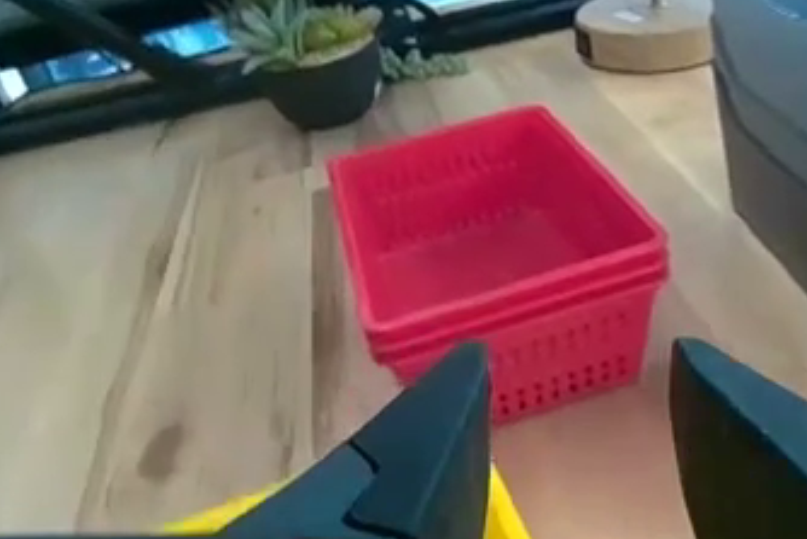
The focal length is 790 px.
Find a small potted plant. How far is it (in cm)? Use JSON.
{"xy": [308, 44], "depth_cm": 59.3}
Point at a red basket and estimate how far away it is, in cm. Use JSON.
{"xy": [501, 238], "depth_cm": 41.7}
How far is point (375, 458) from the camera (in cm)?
7.0
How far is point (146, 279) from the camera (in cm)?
46.1
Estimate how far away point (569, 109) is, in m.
0.575
